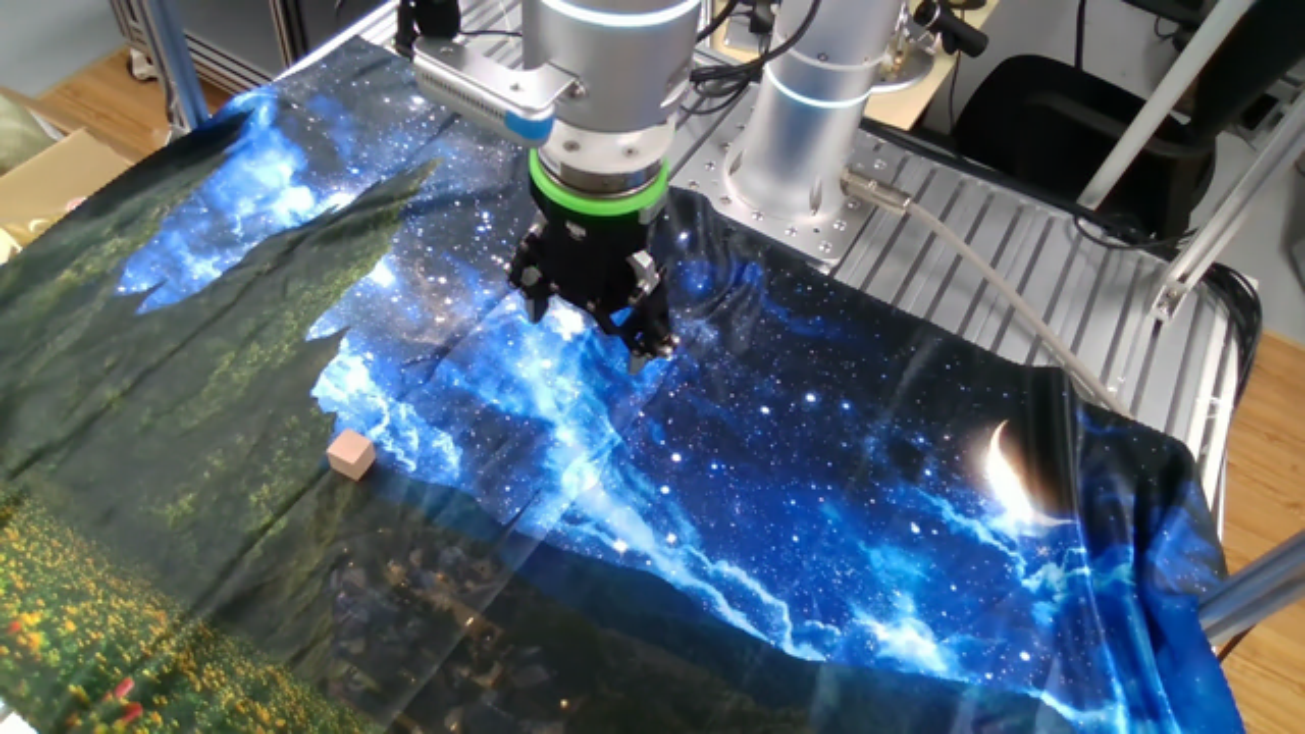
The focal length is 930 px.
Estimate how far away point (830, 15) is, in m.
0.938
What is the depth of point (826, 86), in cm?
99.8
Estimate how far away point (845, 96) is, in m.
1.011
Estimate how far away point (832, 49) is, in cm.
96.4
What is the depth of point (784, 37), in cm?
99.4
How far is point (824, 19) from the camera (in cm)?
94.3
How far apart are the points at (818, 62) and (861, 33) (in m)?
0.052
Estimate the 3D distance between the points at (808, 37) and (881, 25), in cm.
7.5
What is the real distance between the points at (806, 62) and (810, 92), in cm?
3.6
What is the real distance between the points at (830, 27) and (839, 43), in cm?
2.0
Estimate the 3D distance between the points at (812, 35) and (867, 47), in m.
0.060
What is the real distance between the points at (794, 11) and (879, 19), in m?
0.089
